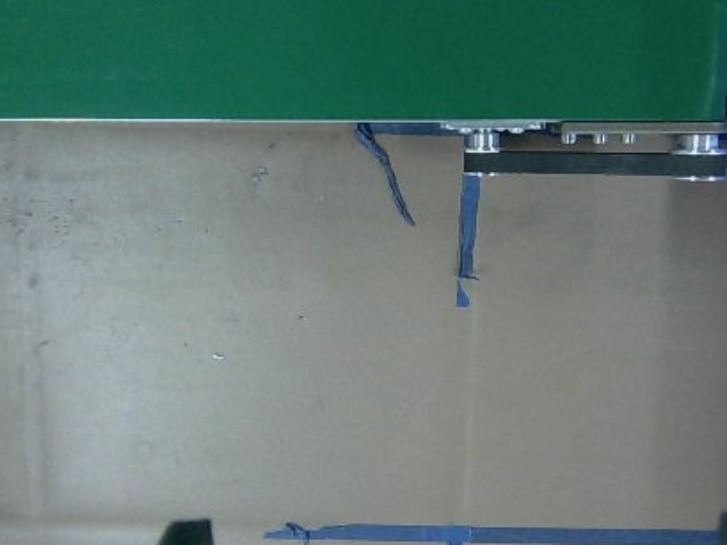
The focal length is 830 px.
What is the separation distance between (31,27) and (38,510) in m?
0.281

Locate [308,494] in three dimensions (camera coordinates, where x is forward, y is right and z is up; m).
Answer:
(0.492, -0.032, -0.130)

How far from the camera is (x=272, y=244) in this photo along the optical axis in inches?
18.37

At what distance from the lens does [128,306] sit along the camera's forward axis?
0.476 meters

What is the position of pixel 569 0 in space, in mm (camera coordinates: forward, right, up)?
(372, 95, 125)

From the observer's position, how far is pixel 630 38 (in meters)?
0.373

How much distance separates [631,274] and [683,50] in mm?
137

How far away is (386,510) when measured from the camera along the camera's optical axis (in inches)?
19.37

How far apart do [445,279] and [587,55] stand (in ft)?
0.493

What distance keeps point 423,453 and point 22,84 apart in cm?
29.0

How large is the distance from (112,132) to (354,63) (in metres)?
0.157

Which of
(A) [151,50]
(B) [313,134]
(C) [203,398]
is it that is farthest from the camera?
(C) [203,398]

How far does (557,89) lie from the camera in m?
0.377

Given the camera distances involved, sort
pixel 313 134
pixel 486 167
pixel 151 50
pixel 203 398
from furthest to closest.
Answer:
pixel 203 398 > pixel 313 134 > pixel 486 167 > pixel 151 50

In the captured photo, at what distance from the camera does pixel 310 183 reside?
46.0cm

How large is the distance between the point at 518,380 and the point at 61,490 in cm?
27.4

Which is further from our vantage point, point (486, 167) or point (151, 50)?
point (486, 167)

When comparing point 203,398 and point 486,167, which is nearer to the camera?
point 486,167

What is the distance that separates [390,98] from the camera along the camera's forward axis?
38.1cm

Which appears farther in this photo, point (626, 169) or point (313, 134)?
point (313, 134)

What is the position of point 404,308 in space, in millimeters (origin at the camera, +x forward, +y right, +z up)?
(470, 23, -20)

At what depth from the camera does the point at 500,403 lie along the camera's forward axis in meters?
0.478

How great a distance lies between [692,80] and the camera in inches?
14.73
